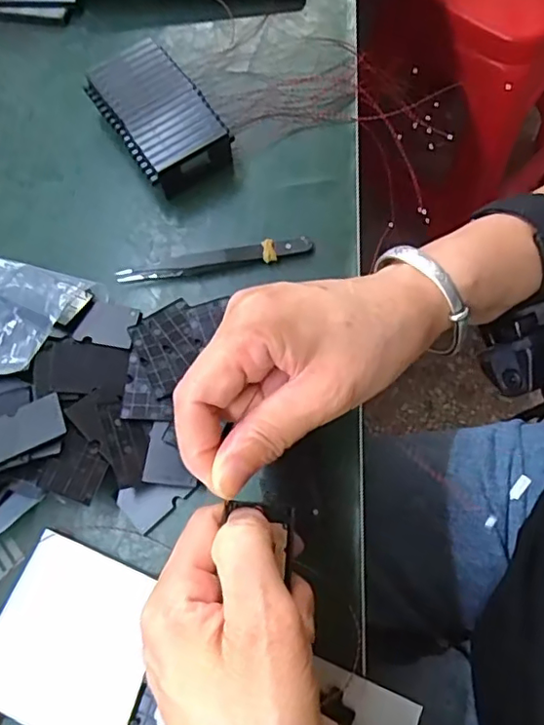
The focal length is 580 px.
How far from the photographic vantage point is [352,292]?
242mm

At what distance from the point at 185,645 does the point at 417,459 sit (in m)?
0.302

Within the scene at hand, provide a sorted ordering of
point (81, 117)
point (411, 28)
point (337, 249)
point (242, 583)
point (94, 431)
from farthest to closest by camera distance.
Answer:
point (411, 28)
point (81, 117)
point (337, 249)
point (94, 431)
point (242, 583)

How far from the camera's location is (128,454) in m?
0.305

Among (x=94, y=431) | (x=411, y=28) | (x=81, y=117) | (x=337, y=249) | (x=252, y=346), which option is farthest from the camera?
(x=411, y=28)

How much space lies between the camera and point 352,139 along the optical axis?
0.374 metres

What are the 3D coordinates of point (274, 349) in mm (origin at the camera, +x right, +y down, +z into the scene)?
(1, -5, 231)

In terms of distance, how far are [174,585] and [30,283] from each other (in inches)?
8.05

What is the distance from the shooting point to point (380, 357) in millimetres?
238

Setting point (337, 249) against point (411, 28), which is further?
point (411, 28)

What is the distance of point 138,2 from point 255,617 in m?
0.425

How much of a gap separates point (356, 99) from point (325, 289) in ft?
0.675

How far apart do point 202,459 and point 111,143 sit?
0.845 feet

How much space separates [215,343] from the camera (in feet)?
0.749

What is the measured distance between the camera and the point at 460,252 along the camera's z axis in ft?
0.876

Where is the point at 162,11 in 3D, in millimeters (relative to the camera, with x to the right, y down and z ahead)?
(-80, -256, 419)

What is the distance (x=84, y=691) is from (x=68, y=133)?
1.118 feet

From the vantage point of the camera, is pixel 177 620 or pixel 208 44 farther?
pixel 208 44

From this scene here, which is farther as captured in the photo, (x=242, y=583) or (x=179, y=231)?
(x=179, y=231)

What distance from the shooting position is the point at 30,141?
39.5 centimetres

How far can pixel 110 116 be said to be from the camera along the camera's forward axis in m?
0.369

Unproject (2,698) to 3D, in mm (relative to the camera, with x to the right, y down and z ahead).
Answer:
(-128, 160, 273)

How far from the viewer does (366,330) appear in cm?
23.6
